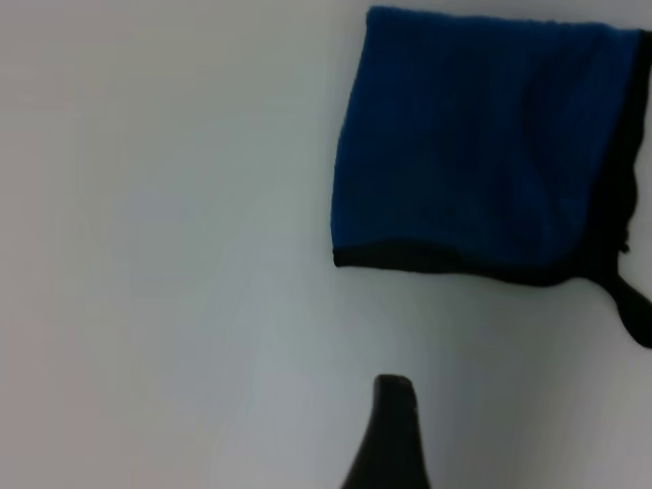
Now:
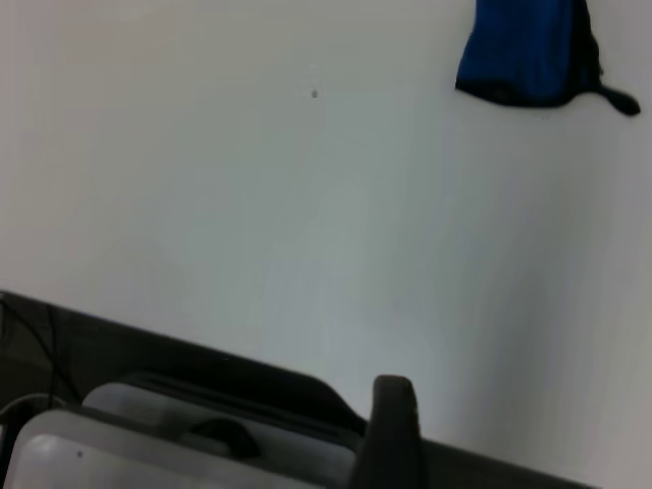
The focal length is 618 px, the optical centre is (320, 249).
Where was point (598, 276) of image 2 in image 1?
[530, 426]
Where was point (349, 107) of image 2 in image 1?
[69, 164]
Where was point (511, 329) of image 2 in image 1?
out of view
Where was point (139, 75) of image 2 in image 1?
out of view
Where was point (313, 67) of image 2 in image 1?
out of view
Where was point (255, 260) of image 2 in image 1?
out of view
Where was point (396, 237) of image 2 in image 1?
[186, 389]
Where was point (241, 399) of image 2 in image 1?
out of view
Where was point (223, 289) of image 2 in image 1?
out of view
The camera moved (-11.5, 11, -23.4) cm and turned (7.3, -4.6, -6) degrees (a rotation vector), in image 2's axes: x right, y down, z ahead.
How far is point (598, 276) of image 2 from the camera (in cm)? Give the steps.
Match in image 1: (530, 426)
Lens distortion: small
Corrected for the turn = (530, 426) rotated by (-7.3, 4.6, 6) degrees = (573, 548)
Parallax in y = 548 - 276 = 272 px
Pixels from centre = 548 - 249 = 299 px
Depth = (focal length · move down - pixels from centre · move ahead) / parallax = (618 · 11 - 299 · (-23.4)) / 272 = (6798 - (-6996.6)) / 272 = 13794.6 / 272 = 50.7 cm
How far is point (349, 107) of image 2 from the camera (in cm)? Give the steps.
Match in image 1: (69, 164)
Lens distortion: small
Corrected for the turn = (69, 164) rotated by (-7.3, 4.6, 6) degrees = (133, 222)
Parallax in x = 133 - 349 = -216 px
Pixels from centre = 133 - 320 = -187 px
Depth = (focal length · move right - pixels from centre · move ahead) / parallax = (618 · (-11.5) - (-187) · (-23.4)) / (-216) = (-7107 - 4375.8) / (-216) = -11482.8 / (-216) = 53.2 cm
